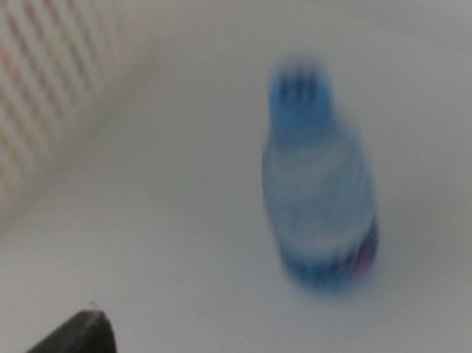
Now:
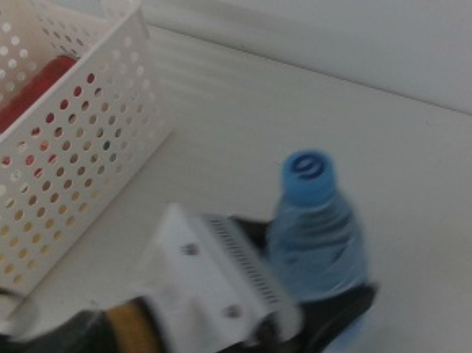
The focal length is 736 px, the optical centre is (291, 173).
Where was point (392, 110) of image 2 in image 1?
[402, 45]
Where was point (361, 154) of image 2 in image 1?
[366, 93]
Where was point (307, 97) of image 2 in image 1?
[308, 27]
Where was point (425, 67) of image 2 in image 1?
out of view
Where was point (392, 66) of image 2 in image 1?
out of view
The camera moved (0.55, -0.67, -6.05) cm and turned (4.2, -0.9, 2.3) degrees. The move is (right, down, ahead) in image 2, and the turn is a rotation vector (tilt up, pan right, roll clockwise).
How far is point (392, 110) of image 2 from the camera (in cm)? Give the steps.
In image 1: (402, 45)
Lens distortion: small
Without the rotation = (402, 45) rotated by (-4.2, 0.9, -2.3) degrees = (409, 95)
Parallax in x = 409 - 392 = 17 px
Pixels from centre = 409 - 291 = 118 px
Depth = (focal length * move right - pixels from centre * move ahead) / parallax = (736 * 0.55 - 118 * (-6.05)) / 17 = (404.8 - (-713.9)) / 17 = 1118.7 / 17 = 65.8 cm
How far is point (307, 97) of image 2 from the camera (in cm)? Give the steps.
In image 1: (308, 27)
Lens distortion: small
Without the rotation = (308, 27) rotated by (-4.2, 0.9, -2.3) degrees = (315, 82)
Parallax in y = 82 - 97 = -15 px
Pixels from centre = 82 - 173 = -91 px
Depth = (focal length * move down - pixels from centre * move ahead) / parallax = (736 * (-0.67) - (-91) * (-6.05)) / (-15) = (-493.12 - 550.55) / (-15) = -1043.67 / (-15) = 69.6 cm
